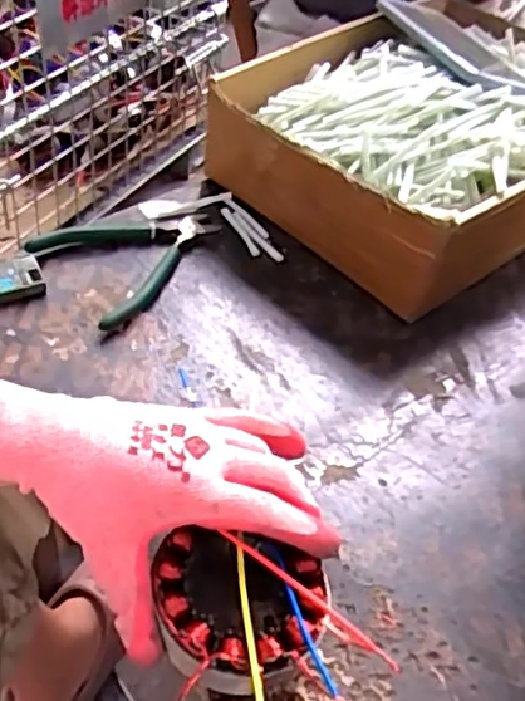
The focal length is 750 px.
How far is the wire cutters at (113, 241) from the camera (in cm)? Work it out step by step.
Opposite edges: (100, 333), (215, 226)
Real size ~ 12.4 cm
Size in the image = sqrt((215 - 100)**2 + (333 - 226)**2) = 157 px
Distance = focal length * real size / size in the image = 750 * 12.4 / 157 = 59.2 cm
